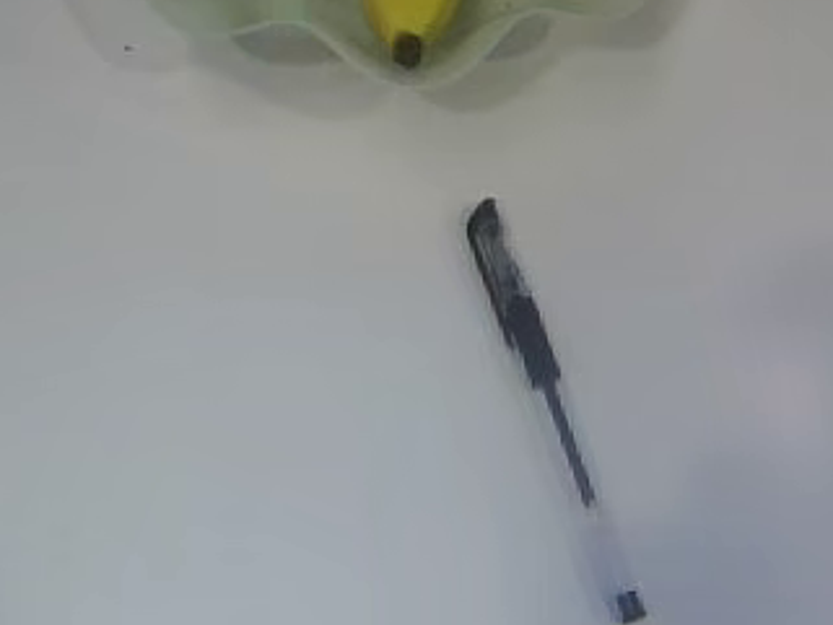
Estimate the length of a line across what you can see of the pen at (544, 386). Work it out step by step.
Real size ≈ 14.9 cm
Endpoints: (477, 208), (633, 621)
Apparent size = √((633 − 477)² + (621 − 208)²) = 441 px
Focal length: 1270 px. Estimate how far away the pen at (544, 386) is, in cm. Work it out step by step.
Distance from the camera = focal length × real size / apparent size = 1270 × 14.9 / 441 = 42.9 cm
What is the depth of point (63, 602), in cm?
38.9
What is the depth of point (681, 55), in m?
0.47
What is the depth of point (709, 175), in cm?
45.3
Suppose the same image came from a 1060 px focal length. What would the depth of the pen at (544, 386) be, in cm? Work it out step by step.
Distance from the camera = focal length × real size / apparent size = 1060 × 14.9 / 441 = 35.8 cm
